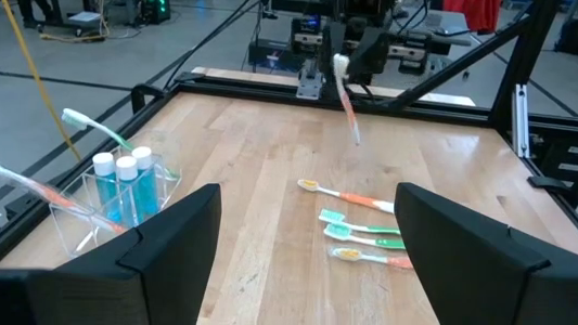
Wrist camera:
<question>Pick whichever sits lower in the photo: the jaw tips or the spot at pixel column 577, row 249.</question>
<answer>the spot at pixel column 577, row 249</answer>
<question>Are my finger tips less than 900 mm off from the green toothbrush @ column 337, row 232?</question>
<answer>yes</answer>
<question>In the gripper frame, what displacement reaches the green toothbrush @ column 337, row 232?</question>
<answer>right 72 mm, then down 222 mm, then forward 290 mm</answer>
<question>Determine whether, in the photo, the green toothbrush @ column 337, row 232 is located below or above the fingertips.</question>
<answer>below</answer>
